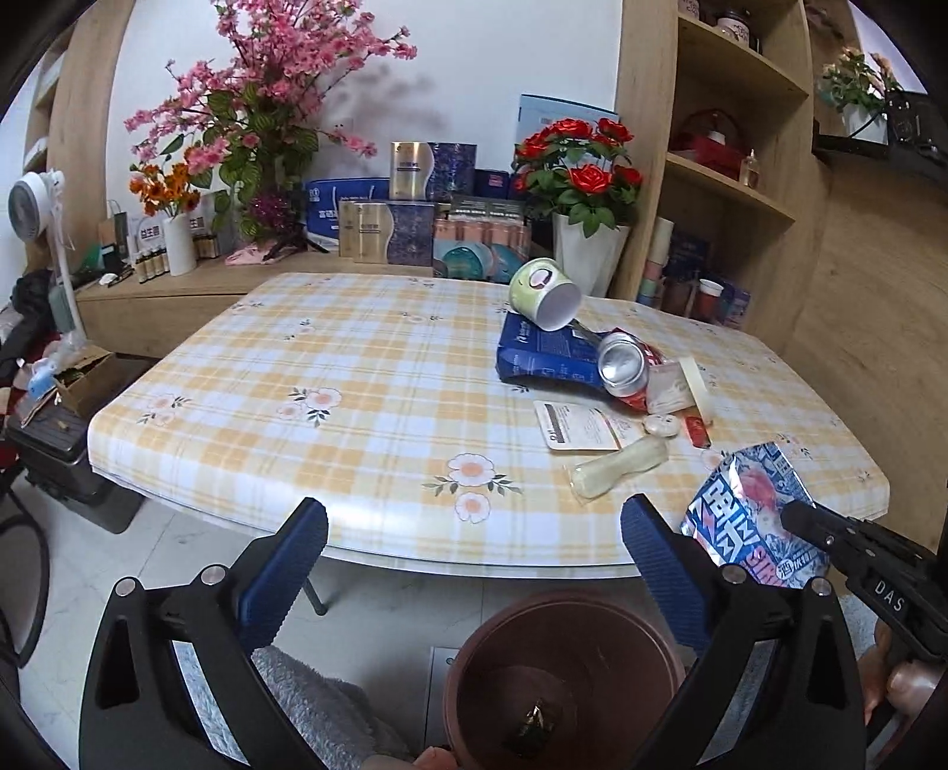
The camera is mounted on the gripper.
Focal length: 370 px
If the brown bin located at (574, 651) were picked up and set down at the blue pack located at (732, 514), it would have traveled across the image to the right.
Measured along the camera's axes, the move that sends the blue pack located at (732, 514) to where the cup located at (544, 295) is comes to 7.7 centimetres to the left, 18.9 centimetres up and 23.4 centimetres forward.
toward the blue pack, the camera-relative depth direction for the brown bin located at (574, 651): closer
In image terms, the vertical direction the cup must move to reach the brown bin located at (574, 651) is down.
